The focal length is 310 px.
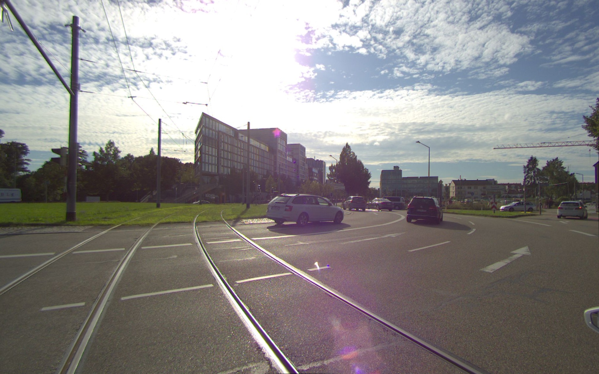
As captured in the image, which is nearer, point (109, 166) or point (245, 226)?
point (245, 226)

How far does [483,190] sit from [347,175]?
40.4 meters

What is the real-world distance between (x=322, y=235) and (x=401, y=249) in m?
3.27

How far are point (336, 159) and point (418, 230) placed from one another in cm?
6309

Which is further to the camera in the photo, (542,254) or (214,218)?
(214,218)

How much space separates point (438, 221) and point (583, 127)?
15847 millimetres

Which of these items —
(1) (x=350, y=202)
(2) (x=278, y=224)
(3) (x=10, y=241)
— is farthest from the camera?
(1) (x=350, y=202)

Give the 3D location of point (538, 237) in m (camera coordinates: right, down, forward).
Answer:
(8.57, 1.69, 11.10)

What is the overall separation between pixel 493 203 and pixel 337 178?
46277 millimetres

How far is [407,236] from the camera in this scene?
34.9 ft

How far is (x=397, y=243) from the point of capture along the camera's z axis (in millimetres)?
8965

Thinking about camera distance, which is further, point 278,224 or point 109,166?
point 109,166

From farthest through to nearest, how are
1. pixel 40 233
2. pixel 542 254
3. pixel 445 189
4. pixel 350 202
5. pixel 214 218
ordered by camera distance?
pixel 445 189 > pixel 350 202 > pixel 214 218 > pixel 40 233 > pixel 542 254

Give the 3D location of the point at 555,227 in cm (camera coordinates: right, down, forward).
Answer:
(1261, 180, 1527)

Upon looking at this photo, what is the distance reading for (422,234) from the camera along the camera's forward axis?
36.3 ft

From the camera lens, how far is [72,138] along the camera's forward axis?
13.2 m

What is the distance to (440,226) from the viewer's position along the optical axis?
14.4 metres

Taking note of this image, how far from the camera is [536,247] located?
28.7 feet

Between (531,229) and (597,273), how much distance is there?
9.18 meters

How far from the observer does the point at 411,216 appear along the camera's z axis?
1730cm

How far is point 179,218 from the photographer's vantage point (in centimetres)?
1481

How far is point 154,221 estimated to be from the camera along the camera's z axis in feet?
46.1

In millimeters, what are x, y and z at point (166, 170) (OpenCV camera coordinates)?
(-31440, -4132, 71101)
